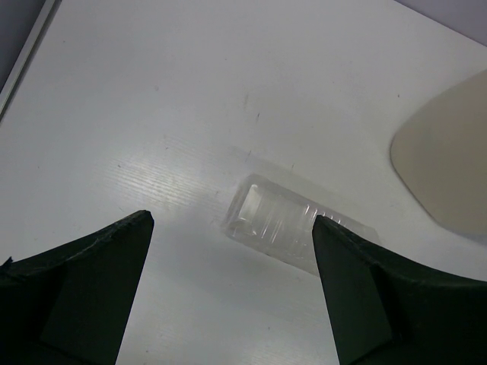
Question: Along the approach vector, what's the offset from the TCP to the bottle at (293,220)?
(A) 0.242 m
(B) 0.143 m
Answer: B

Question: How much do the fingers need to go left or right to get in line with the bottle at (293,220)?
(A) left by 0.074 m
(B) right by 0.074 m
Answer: B

